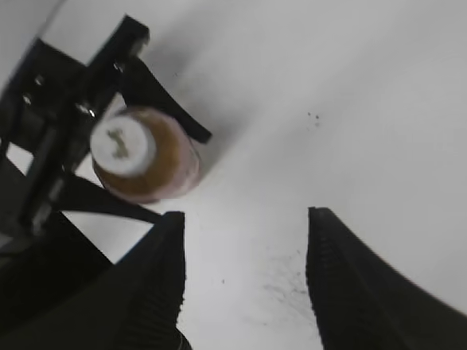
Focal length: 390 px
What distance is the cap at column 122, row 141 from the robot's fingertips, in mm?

about 132 mm

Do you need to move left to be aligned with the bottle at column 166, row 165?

yes

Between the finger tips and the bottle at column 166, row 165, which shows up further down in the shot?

the finger tips

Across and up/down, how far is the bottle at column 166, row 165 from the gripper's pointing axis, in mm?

50 mm to the left, 34 mm down

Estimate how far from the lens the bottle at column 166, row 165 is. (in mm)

about 251 mm

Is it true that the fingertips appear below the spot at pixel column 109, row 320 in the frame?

no

